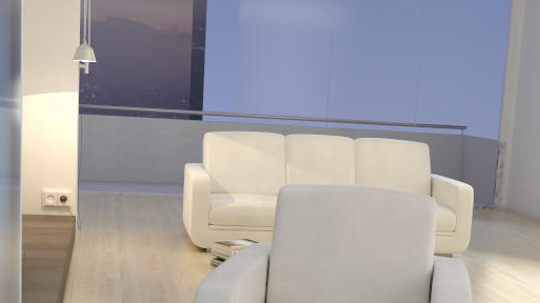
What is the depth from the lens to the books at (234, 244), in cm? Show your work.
Edges: (211, 245), (258, 242)
Physical size parallel to the image plane ≈ 32.0 cm
Size in pixels = √((258 - 211)² + (245 - 242)²) = 47 px
Focal length ≈ 930 px
Depth = focal length · physical size / size in pixels = 930 · 32.0 / 47 = 633.2 cm
